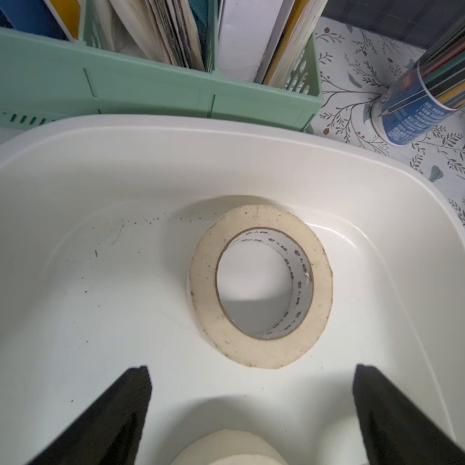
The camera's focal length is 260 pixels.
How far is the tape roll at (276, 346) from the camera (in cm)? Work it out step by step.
True span ~ 11.3 cm
Opposite edges: (197, 316), (326, 256)
Span in the image = sqrt((326 - 197)**2 + (316 - 256)**2) = 142 px
Depth = focal length * true span / span in the image = 260 * 11.3 / 142 = 20.7 cm
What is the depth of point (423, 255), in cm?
22.6
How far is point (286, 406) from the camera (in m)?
0.217
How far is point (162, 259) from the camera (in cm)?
21.8
